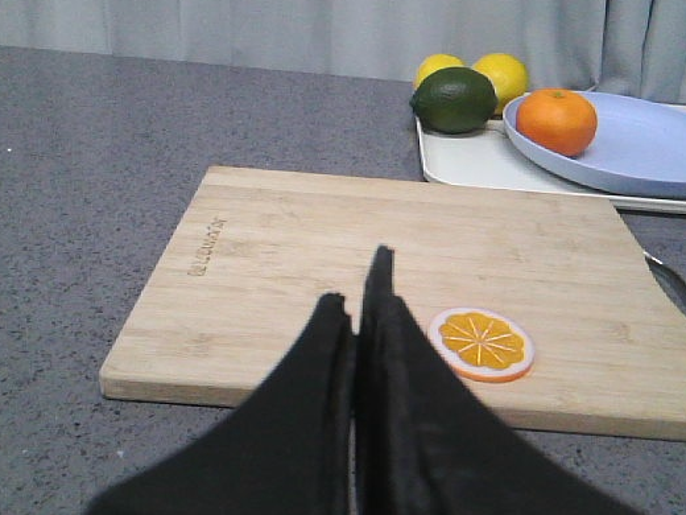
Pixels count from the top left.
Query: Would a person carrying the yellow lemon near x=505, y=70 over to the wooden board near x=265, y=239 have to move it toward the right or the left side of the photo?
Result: left
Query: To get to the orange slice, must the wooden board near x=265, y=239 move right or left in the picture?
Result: right
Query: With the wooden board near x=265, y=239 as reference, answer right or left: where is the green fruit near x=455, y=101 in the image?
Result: right
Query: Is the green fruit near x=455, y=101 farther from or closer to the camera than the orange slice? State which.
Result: farther
